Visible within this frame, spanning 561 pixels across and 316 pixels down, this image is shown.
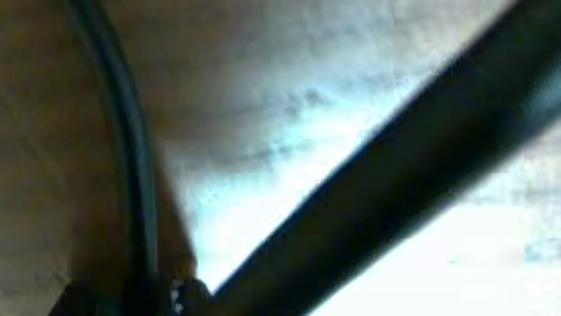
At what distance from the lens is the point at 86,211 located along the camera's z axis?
0.293ft

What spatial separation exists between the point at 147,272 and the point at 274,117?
0.028m

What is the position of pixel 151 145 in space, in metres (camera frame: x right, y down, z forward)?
(-0.017, -0.002, 0.087)

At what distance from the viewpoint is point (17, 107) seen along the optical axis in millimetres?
80

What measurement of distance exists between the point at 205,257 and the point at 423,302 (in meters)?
0.035

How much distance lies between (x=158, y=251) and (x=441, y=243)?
0.041 metres

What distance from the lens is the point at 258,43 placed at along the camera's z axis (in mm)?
84

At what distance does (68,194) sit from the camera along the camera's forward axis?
8.7 centimetres

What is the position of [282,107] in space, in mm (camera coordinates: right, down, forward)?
(0, -7, 89)

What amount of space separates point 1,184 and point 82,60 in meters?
0.021

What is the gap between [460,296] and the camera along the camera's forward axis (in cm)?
11.0

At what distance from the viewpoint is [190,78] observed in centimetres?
8.4

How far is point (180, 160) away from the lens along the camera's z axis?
0.292 ft

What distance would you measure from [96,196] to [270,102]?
0.027 m

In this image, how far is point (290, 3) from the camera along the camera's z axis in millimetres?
83

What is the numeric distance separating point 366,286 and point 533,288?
26 mm

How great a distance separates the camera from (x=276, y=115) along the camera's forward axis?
8.9 centimetres

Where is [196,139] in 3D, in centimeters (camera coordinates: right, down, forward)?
(-1.1, -0.2, 8.8)
